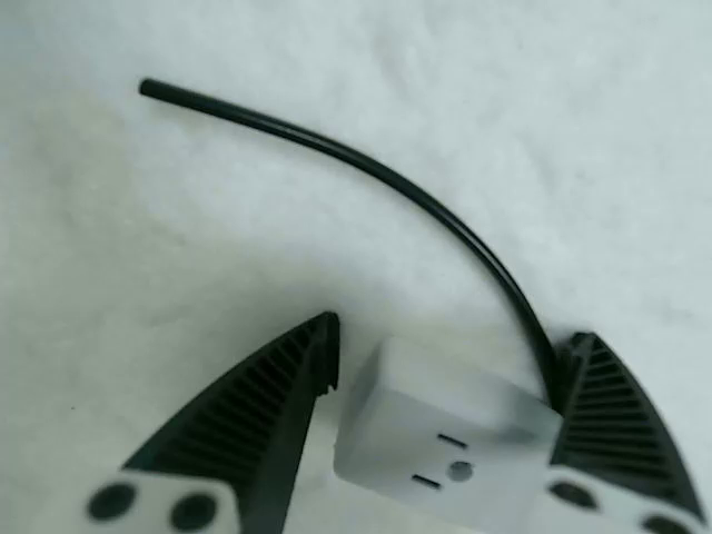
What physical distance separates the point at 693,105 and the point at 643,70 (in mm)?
13

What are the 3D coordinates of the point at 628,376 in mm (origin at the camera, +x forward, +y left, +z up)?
(101, -52, -22)

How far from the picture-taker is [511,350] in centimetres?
12.1

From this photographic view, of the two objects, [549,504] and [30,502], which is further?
[30,502]

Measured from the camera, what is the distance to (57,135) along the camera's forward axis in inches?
4.35

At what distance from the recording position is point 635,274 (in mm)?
113

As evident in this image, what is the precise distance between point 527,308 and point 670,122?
0.155 feet

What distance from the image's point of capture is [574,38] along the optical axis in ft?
0.317

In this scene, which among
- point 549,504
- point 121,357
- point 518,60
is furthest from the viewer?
point 121,357

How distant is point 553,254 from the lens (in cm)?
11.2

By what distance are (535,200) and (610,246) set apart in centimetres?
2.0

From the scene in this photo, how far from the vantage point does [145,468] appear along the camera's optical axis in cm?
8.3

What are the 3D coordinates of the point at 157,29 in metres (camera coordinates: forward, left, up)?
(0.101, 0.042, 0.048)

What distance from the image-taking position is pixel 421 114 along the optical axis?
4.06 inches

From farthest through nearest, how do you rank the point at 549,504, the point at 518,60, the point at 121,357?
the point at 121,357 > the point at 518,60 > the point at 549,504

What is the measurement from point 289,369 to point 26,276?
0.072 metres

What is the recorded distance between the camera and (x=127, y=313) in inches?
4.92

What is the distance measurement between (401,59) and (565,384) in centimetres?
7.9

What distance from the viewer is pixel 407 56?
0.100 m

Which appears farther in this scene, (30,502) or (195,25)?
(30,502)

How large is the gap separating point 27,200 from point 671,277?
148 millimetres

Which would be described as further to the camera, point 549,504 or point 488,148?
point 488,148

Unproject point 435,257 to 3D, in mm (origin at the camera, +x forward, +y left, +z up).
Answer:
(115, -16, 2)
